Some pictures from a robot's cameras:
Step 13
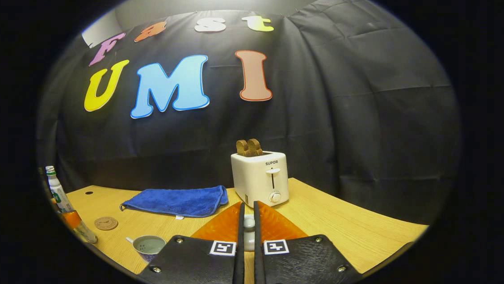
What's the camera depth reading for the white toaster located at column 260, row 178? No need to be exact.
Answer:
Roughly 355 mm
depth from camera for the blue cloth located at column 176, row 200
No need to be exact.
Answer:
Roughly 388 mm
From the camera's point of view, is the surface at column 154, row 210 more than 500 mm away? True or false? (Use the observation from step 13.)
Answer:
False
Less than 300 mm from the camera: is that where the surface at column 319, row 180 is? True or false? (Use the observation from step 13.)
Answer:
False
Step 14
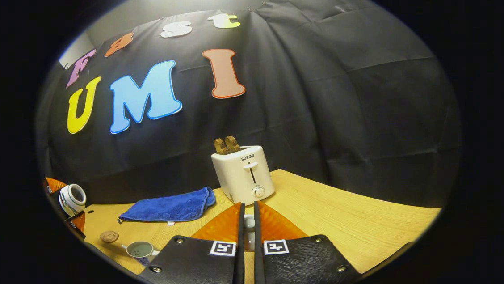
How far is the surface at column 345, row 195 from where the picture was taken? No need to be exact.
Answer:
Roughly 257 mm
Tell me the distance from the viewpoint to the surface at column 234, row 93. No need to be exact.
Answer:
Roughly 666 mm
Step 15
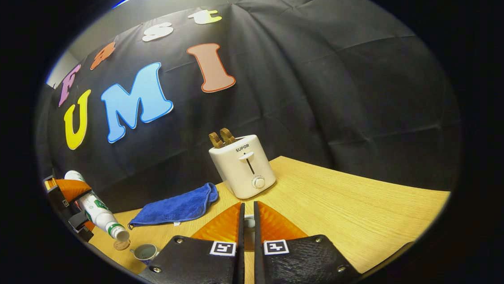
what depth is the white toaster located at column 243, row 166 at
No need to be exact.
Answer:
Roughly 347 mm
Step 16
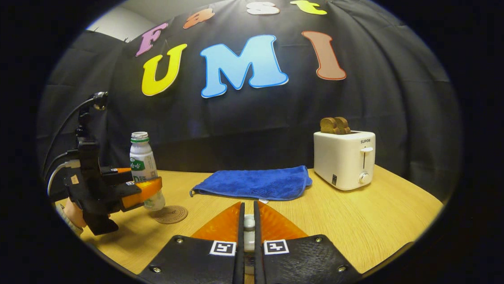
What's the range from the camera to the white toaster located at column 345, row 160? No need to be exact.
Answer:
Roughly 304 mm
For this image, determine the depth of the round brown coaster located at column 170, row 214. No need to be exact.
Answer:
Roughly 269 mm
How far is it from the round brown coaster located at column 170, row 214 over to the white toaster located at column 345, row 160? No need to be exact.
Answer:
Roughly 467 mm
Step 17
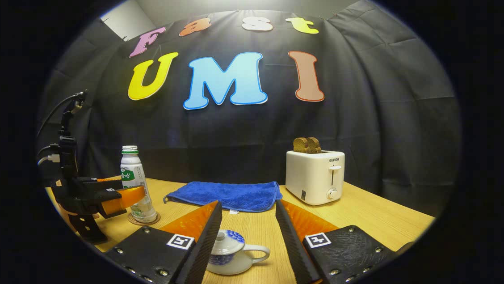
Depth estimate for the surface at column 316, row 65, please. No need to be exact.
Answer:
Roughly 655 mm
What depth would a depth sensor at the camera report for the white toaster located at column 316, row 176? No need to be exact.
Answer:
Roughly 347 mm
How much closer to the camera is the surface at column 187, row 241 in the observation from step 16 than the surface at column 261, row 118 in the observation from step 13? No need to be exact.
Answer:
615 mm
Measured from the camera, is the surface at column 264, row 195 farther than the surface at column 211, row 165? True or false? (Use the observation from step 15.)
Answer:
False
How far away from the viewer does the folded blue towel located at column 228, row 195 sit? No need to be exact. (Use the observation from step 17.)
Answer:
Roughly 420 mm
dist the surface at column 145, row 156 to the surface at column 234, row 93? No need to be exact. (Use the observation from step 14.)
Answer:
Roughly 537 mm
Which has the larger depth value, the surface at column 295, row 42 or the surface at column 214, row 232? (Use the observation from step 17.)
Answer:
The surface at column 295, row 42
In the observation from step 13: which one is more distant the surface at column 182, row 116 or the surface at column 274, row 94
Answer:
The surface at column 274, row 94
